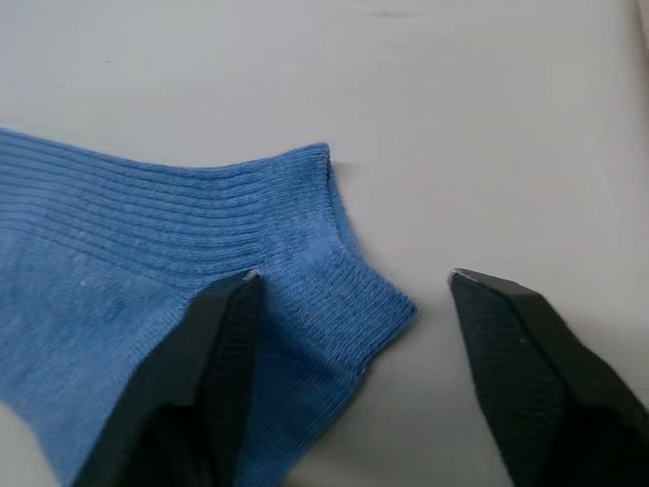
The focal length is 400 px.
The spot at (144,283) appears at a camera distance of 11.0 centimeters.
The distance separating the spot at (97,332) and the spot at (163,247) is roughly 2.8 centimeters.
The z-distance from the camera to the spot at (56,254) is 11.4 centimeters.
